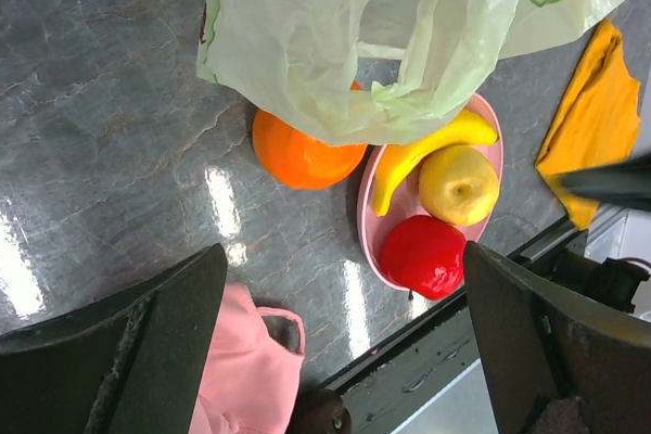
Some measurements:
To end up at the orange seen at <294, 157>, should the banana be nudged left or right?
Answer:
left
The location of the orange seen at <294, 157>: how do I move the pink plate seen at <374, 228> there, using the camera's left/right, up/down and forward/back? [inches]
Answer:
left by 2.3 inches, then up by 2.1 inches, then back by 4.5 inches
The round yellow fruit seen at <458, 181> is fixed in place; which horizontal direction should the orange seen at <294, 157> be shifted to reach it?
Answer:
right
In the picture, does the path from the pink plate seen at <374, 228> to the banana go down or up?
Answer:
up
